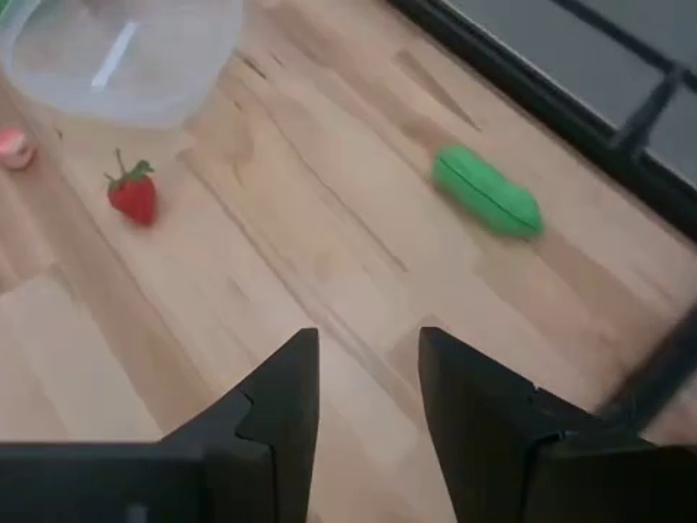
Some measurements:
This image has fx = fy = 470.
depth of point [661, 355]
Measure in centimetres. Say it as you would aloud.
thirty-one centimetres
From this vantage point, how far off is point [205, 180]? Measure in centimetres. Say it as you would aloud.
thirty-five centimetres
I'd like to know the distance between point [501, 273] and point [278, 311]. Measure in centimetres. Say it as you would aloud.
fifteen centimetres
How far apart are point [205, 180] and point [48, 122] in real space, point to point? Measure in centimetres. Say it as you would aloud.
fourteen centimetres
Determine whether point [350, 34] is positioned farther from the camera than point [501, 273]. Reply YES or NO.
YES
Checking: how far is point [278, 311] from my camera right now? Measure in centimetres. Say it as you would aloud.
thirty-one centimetres
